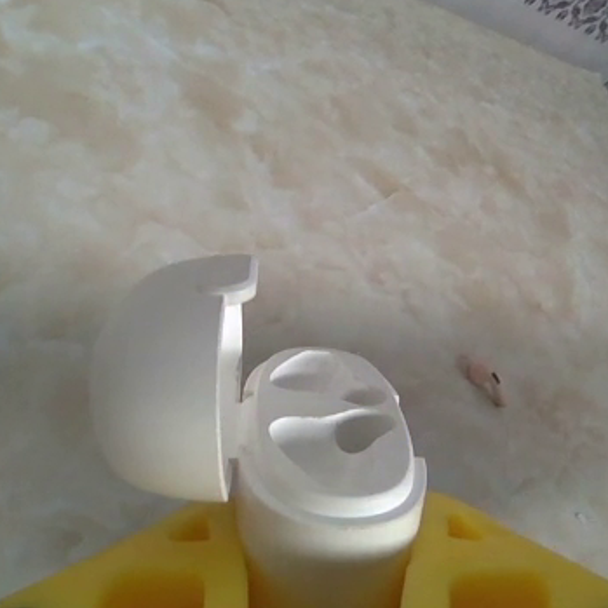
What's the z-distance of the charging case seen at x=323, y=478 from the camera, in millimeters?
72 millimeters from the camera.

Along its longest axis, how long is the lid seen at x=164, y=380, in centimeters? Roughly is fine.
About 3 centimeters, I think.

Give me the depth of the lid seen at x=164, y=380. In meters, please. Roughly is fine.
0.07 meters.

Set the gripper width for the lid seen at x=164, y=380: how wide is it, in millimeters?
It's about 16 millimeters across.

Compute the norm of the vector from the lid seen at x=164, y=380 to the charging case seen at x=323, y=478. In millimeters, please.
Straight line: 19 millimeters.

